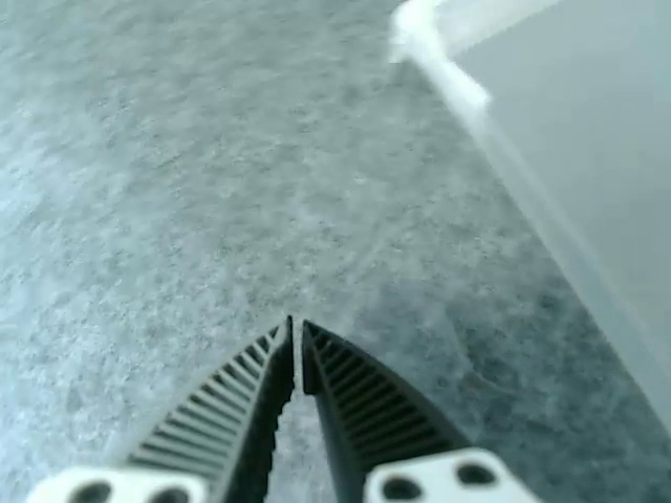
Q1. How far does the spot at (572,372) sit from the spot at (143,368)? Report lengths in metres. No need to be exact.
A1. 0.16 m

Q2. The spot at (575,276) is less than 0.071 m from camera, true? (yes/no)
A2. no

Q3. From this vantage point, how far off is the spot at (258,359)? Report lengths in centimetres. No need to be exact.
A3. 11 cm

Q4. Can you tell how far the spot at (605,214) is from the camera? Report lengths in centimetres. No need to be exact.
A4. 15 cm

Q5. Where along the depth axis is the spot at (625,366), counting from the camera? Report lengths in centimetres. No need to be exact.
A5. 13 cm

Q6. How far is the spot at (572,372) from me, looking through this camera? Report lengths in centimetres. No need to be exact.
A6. 14 cm

